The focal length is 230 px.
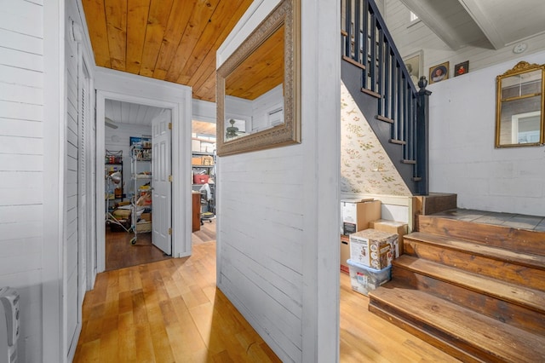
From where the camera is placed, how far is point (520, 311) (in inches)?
55.0

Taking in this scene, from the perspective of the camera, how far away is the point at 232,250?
1.90 m

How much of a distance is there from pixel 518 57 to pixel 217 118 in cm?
368

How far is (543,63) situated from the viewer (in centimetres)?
249

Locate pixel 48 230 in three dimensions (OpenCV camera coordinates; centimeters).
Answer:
(-105, 23, 108)

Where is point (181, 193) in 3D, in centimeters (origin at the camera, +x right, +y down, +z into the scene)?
(-118, 16, 297)

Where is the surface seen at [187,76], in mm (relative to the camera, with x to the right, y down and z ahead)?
(-1017, -1262, 2750)

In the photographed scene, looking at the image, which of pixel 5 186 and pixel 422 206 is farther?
pixel 422 206

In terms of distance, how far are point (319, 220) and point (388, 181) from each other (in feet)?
5.56

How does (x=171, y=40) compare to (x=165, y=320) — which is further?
(x=171, y=40)

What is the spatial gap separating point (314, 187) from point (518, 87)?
322 cm

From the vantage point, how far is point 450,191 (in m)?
3.14

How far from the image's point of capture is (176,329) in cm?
158

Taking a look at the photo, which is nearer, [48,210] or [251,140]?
[48,210]

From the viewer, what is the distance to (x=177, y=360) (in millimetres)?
1314

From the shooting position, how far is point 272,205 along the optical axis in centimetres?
141

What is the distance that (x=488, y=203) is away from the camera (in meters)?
2.80

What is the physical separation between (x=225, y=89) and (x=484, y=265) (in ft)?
8.15

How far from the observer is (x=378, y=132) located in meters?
1.96

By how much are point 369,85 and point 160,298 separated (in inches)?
107

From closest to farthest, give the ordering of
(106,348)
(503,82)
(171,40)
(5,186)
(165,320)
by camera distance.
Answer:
(5,186) < (106,348) < (165,320) < (171,40) < (503,82)

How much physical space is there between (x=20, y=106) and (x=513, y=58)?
190 inches

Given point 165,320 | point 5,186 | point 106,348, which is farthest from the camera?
point 165,320
